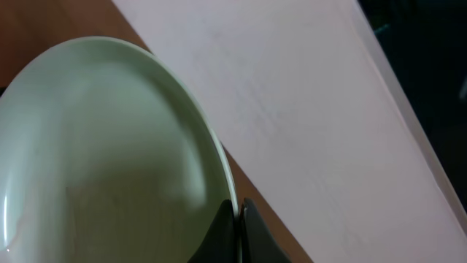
forward distance from fingertips along the approach axis to the pale mint-white plate @ (117, 182) (meters):
0.034
L/R offset from the fingertips to the pale mint-white plate @ (117, 182) (meters; positive means right):
-0.063
